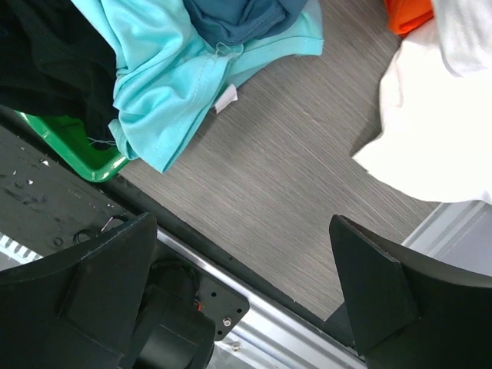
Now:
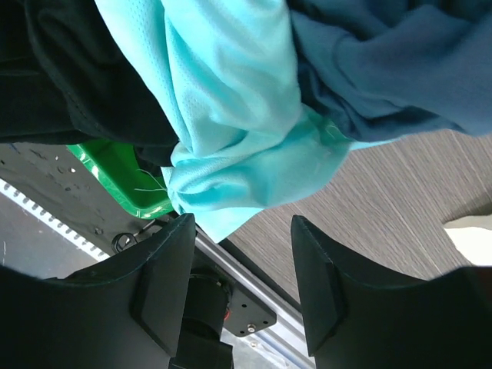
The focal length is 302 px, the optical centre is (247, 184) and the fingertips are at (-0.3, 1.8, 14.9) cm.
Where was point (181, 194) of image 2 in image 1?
[123, 114]
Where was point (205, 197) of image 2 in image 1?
[143, 112]
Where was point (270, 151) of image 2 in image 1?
[181, 63]
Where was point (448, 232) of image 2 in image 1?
[358, 162]
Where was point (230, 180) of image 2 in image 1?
[157, 90]
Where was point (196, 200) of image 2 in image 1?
[136, 117]
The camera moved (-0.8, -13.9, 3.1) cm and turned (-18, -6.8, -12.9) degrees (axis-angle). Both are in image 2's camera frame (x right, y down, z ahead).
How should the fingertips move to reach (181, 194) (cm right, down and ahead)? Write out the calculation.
Match in image 1: (123, 114)
Lens distortion: small
With the camera's turn undone = (123, 114) rotated by (18, 6.8, 12.9) degrees = (180, -18)
Parallax in y = -18 - 194 = -212 px
Pixels from centre = -18 - 184 = -202 px
Depth = (focal length * move down - pixels from centre * move ahead) / parallax = (302 * (-13.9) - (-202) * 3.1) / (-212) = (-4197.8 - (-626.2)) / (-212) = -3571.6 / (-212) = 16.8 cm
Right of the camera = (x - centre x) * depth / focal length = (181 - 247) * 16.8 / 302 = -3.7 cm
Down from the camera = (y - centre y) * depth / focal length = (194 - 184) * 16.8 / 302 = 0.6 cm
Offset = (right, down, depth) - fingertips = (-3.7, 0.6, 16.8) - (-0.3, 1.8, 14.9) = (-3.4, -1.2, 1.9) cm
Between the fingers? no
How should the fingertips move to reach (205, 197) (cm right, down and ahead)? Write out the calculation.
Match in image 1: (143, 112)
Lens distortion: small
With the camera's turn undone = (143, 112) rotated by (18, 6.8, 12.9) degrees = (201, -17)
Parallax in y = -17 - 197 = -214 px
Pixels from centre = -17 - 184 = -201 px
Depth = (focal length * move down - pixels from centre * move ahead) / parallax = (302 * (-13.9) - (-201) * 3.1) / (-214) = (-4197.8 - (-623.1)) / (-214) = -3574.7 / (-214) = 16.7 cm
Right of the camera = (x - centre x) * depth / focal length = (205 - 247) * 16.7 / 302 = -2.3 cm
Down from the camera = (y - centre y) * depth / focal length = (197 - 184) * 16.7 / 302 = 0.7 cm
Offset = (right, down, depth) - fingertips = (-2.3, 0.7, 16.7) - (-0.3, 1.8, 14.9) = (-2.0, -1.1, 1.8) cm
Between the fingers? no
